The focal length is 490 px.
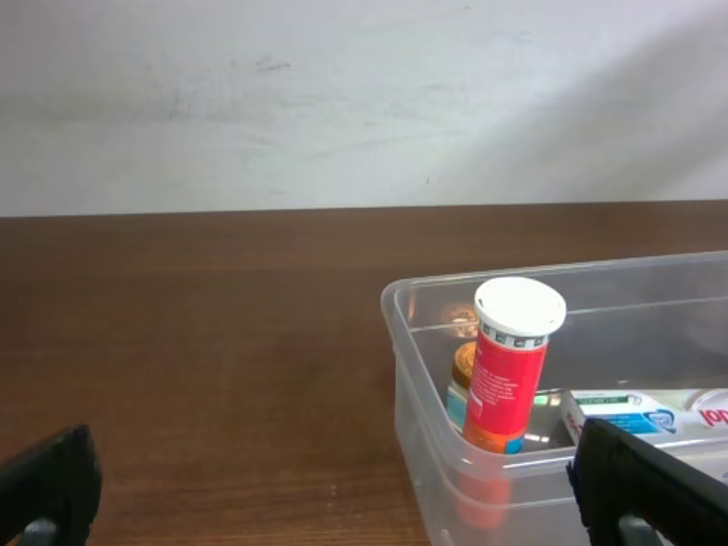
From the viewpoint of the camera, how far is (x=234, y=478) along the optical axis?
28.4 centimetres

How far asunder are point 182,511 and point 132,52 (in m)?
0.47

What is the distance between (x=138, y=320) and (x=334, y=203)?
0.959ft

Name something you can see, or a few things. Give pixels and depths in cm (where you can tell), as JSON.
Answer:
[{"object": "pale wall", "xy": [308, 91], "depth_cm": 55.8}, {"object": "tube", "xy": [508, 372], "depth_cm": 19.7}, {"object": "container", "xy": [423, 440]}]

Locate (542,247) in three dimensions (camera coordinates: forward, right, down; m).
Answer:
(0.542, 0.192, -0.027)

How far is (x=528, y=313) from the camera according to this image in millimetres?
189

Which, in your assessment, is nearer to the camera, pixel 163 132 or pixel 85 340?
pixel 85 340

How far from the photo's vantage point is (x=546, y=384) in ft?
1.13

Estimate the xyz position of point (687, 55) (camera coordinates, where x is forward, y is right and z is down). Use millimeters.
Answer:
(581, 373, -251)

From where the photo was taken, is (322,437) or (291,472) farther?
(322,437)

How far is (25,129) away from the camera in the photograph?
0.54m

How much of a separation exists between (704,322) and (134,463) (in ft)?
1.25

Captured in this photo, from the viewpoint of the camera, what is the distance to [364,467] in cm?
29.3

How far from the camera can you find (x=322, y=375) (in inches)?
14.25

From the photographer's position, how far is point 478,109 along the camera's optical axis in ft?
1.93

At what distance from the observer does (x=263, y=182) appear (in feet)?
1.98

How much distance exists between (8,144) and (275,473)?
0.52 metres

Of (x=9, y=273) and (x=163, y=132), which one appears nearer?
(x=9, y=273)
